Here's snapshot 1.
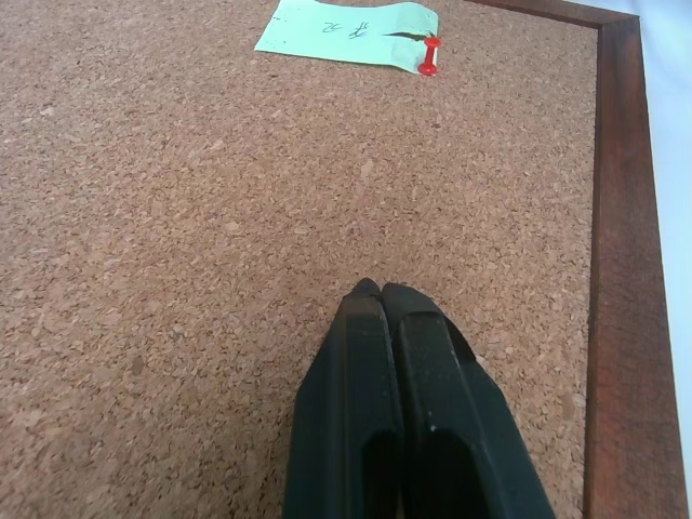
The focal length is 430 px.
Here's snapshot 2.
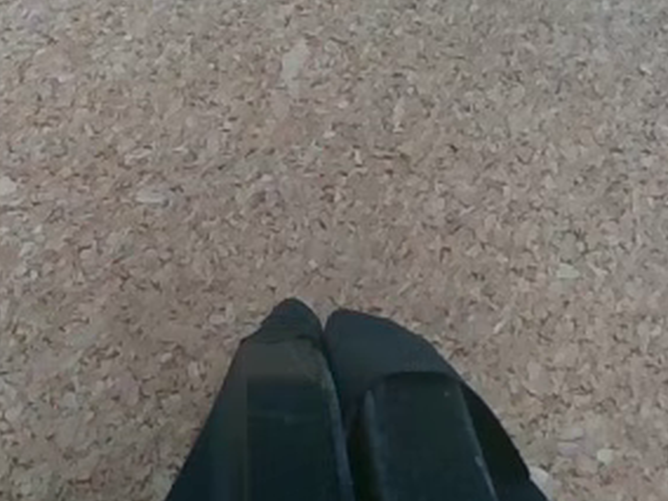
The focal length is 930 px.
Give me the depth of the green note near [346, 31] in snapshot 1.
That's 0.188 m.
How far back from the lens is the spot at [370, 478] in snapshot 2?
The depth is 0.069 m.
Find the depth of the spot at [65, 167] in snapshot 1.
It's about 0.128 m away.
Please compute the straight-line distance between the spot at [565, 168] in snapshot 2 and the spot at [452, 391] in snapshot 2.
Just about 0.058 m.
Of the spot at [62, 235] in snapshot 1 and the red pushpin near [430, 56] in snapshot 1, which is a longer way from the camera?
I'd go with the red pushpin near [430, 56] in snapshot 1.
